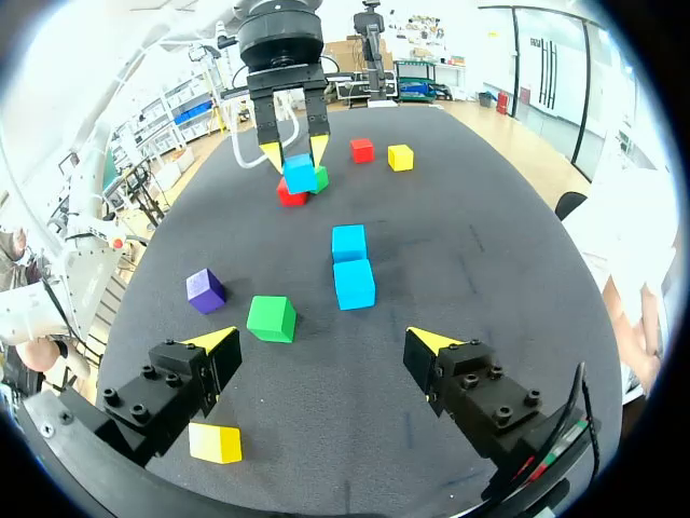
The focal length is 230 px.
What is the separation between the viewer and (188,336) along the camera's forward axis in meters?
0.193

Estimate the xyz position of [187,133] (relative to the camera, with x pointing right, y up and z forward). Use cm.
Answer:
(-278.1, 229.1, 336.8)

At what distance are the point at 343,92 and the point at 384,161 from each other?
3.511 metres

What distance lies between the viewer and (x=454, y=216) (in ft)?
0.800

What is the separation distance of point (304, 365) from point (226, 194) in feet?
1.019

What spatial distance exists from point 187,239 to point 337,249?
0.245 m

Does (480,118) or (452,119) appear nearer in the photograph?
(452,119)

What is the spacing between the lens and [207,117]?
3250mm

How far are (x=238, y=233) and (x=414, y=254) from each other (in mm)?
215

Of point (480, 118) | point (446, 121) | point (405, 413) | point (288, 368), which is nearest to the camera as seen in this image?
point (405, 413)

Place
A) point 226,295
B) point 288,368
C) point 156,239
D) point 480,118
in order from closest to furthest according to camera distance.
point 288,368
point 226,295
point 156,239
point 480,118

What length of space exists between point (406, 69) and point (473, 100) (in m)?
1.602

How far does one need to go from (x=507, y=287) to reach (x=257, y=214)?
31.7 cm

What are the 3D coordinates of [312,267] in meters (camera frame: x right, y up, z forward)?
(-0.018, -0.016, 0.229)

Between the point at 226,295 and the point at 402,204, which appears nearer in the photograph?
the point at 226,295

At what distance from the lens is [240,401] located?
14.7cm

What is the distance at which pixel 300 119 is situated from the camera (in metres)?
0.571

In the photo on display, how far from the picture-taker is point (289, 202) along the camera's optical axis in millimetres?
296

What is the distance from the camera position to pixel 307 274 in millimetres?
224

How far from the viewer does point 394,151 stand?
12.03 inches

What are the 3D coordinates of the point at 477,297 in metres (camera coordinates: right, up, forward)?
(0.135, -0.043, 0.175)

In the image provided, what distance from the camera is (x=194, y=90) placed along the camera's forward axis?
9.064 feet

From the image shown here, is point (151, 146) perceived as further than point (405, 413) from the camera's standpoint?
Yes
